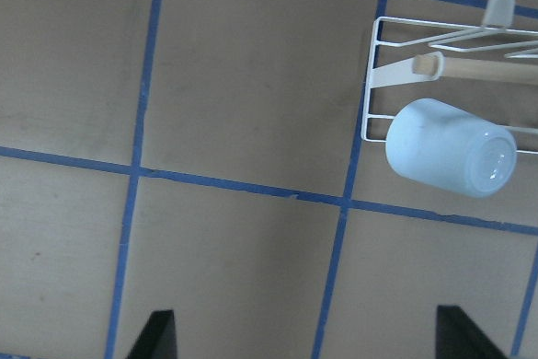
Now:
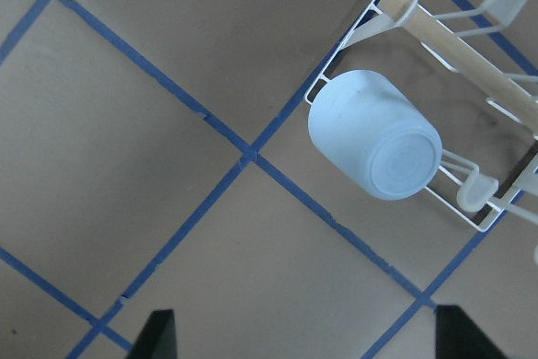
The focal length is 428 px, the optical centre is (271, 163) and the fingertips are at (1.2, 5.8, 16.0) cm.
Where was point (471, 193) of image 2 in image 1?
out of view
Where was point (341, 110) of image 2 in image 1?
[418, 148]
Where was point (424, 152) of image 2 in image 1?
[502, 147]
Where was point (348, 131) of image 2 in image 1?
[434, 161]
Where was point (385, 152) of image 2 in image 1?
[474, 163]
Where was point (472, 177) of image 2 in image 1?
out of view
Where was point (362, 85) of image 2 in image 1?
[420, 118]
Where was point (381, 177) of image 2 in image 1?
[479, 182]
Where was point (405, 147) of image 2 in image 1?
[486, 152]
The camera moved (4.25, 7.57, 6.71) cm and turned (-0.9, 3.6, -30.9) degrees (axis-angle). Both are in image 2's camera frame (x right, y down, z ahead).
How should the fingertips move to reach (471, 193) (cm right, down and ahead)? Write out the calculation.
In image 1: out of view, so can't triangulate
Depth ≈ 27.4 cm
Right of the camera = (x - centre x) * depth / focal length = (471 - 271) * 27.4 / 428 = 12.8 cm
Down from the camera = (y - centre y) * depth / focal length = (193 - 163) * 27.4 / 428 = 1.9 cm
From the fingertips = (right, down, depth) - fingertips = (12.8, 1.9, 27.4) - (1.2, 5.8, 16.0) = (11.6, -3.9, 11.4) cm
Between the fingers? no
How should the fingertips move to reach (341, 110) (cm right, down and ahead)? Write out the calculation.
In image 1: (418, 148)
Lens distortion: small
With the camera's turn undone = (418, 148) rotated by (0.9, -3.6, 30.9) degrees = (379, 211)
Parallax in y = 211 - 110 = 101 px
Pixels from centre = 211 - 163 = 48 px
Depth = (focal length * move down - pixels from centre * move ahead) / parallax = (428 * 7.57 - 48 * 6.71) / 101 = (3239.96 - 322.08) / 101 = 2917.88 / 101 = 28.9 cm
Right of the camera = (x - centre x) * depth / focal length = (341 - 271) * 28.9 / 428 = 4.7 cm
Down from the camera = (y - centre y) * depth / focal length = (110 - 163) * 28.9 / 428 = -3.6 cm
From the fingertips = (right, down, depth) - fingertips = (4.7, -3.6, 28.9) - (1.2, 5.8, 16.0) = (3.5, -9.4, 12.9) cm
Between the fingers? no
